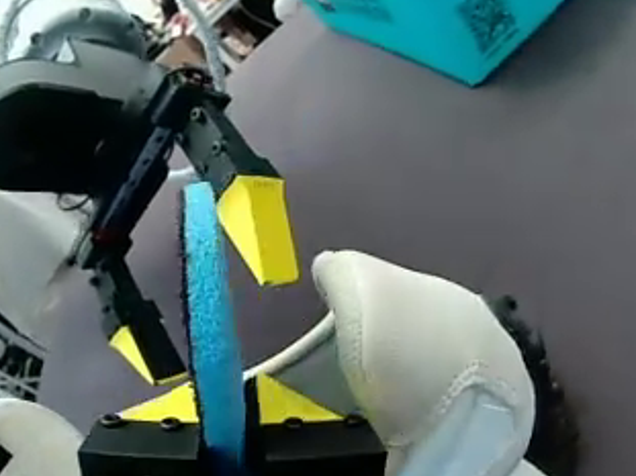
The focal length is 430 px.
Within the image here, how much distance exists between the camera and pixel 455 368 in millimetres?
101

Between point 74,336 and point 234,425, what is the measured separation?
558 mm

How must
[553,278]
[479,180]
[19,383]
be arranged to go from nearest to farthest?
1. [553,278]
2. [479,180]
3. [19,383]

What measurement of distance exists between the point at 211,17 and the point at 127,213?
7.652 feet

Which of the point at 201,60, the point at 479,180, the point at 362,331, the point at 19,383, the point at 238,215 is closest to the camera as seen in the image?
the point at 362,331

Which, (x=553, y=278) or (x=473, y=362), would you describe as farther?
(x=553, y=278)

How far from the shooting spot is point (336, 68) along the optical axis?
47.2cm

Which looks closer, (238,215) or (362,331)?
(362,331)

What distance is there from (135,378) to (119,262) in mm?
190

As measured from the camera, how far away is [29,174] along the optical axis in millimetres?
178

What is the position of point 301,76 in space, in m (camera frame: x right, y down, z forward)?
(-0.016, -0.207, 0.528)

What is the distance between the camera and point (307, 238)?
325mm

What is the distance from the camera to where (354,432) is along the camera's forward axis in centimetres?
8.3

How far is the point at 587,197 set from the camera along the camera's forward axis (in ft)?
0.62

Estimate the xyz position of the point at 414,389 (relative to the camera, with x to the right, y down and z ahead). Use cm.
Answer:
(2.5, 3.7, 10.0)

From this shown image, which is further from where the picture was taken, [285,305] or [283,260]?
[285,305]

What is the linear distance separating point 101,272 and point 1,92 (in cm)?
11.5

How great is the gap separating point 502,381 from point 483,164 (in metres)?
0.18

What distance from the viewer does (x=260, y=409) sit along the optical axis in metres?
0.09

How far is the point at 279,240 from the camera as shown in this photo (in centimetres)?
15.5

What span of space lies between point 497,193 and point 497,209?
0.01 metres

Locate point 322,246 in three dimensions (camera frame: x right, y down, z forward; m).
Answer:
(0.003, 0.006, 0.308)

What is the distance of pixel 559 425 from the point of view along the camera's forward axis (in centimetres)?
14.3
